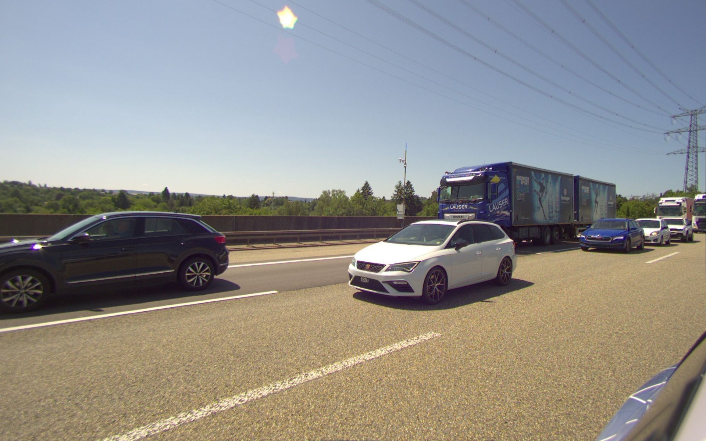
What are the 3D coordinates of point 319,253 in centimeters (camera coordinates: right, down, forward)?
(-116, 141, 1456)

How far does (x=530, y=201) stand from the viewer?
17755 mm

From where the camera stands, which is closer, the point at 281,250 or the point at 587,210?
the point at 281,250

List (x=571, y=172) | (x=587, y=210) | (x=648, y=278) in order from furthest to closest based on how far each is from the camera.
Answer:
(x=587, y=210) → (x=571, y=172) → (x=648, y=278)

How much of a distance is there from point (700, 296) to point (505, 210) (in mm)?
9436

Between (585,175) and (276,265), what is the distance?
68.5 feet

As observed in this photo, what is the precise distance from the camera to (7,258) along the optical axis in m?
5.45

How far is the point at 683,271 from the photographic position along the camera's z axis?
996 centimetres

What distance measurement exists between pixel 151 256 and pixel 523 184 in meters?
16.1

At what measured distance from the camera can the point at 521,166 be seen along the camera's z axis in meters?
17.2

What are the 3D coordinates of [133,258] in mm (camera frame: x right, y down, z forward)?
(-3817, 722, 6496)

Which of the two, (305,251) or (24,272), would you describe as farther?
(305,251)

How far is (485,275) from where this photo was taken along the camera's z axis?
738 centimetres

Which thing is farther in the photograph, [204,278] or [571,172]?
[571,172]

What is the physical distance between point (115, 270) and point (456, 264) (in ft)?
19.7

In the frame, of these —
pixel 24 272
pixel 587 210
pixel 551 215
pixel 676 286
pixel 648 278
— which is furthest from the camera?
pixel 587 210

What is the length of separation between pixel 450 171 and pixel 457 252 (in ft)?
35.9

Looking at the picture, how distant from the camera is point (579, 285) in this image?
7.94 metres

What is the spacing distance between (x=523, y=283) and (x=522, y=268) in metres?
2.54

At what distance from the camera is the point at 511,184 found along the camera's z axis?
16689mm

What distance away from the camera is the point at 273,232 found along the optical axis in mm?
16777

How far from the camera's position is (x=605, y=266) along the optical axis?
1103 cm

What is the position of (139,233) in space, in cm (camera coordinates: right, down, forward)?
(-380, 31, 664)
